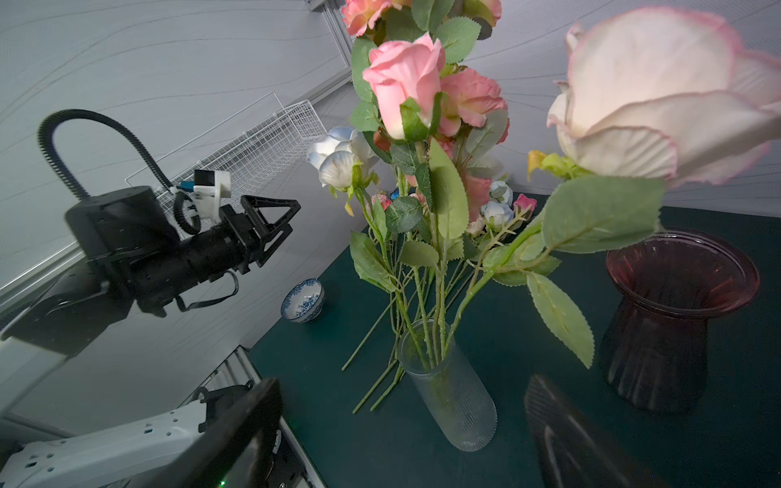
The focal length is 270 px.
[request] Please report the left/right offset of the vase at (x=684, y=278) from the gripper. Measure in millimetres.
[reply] right 286
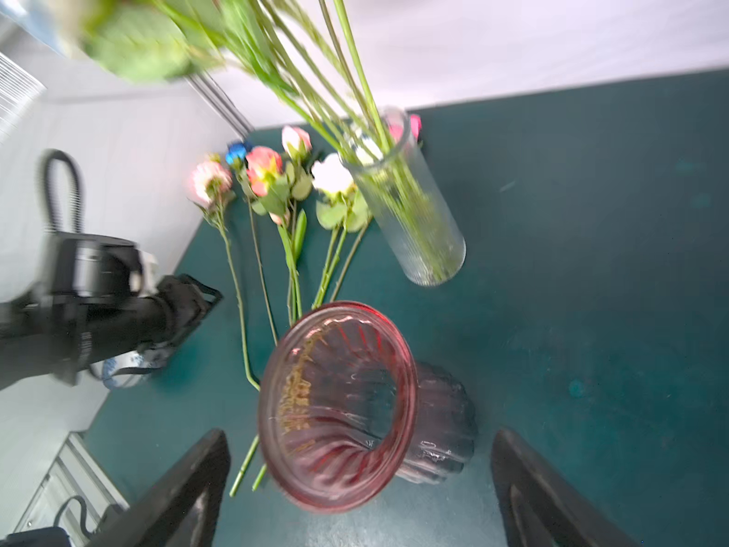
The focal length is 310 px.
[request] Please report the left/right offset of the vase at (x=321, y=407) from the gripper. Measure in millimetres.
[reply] left 22
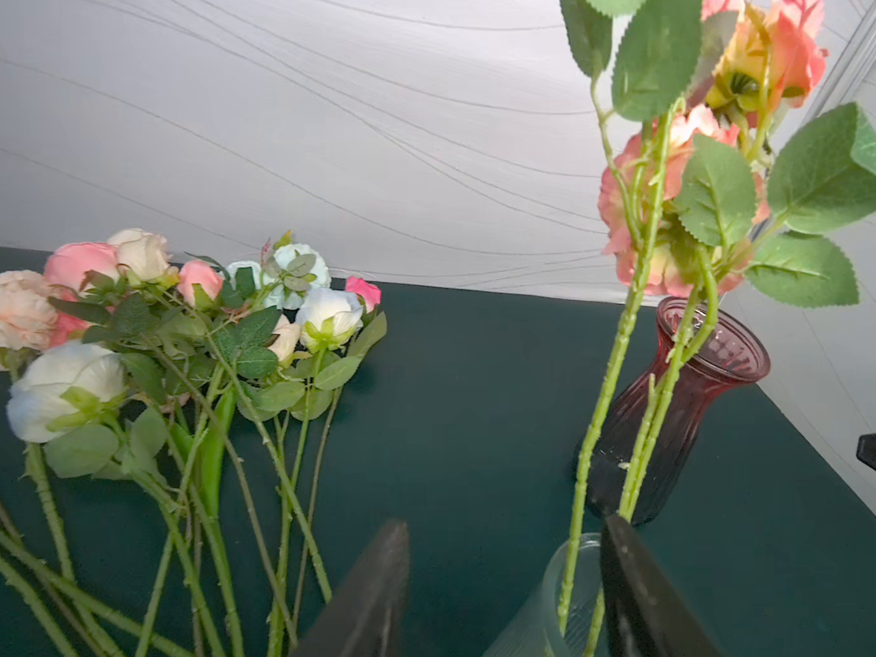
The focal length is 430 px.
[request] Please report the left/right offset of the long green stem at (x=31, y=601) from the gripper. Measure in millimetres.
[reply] left 305
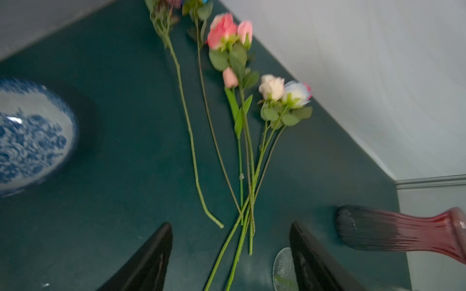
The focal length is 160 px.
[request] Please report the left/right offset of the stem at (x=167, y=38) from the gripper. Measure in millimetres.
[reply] left 127
